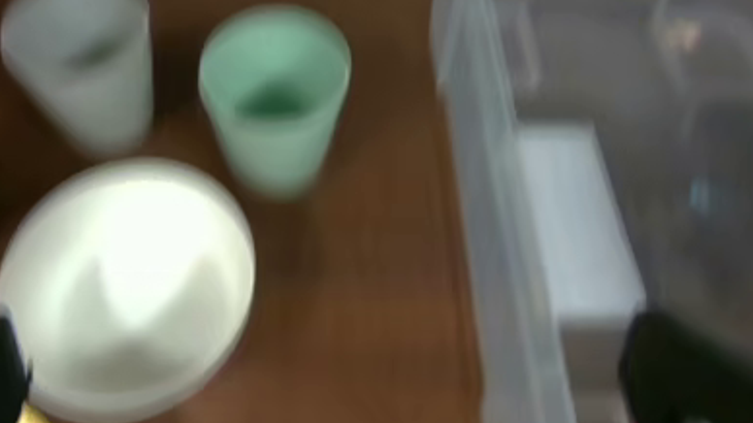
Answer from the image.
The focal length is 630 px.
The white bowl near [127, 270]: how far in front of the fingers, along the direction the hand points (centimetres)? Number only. 20
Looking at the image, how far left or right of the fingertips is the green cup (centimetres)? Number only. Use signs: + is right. -3
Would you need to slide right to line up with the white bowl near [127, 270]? No
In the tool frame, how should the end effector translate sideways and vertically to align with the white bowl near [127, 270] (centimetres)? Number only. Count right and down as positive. [-11, 15]
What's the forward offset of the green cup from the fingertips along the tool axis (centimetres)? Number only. 28
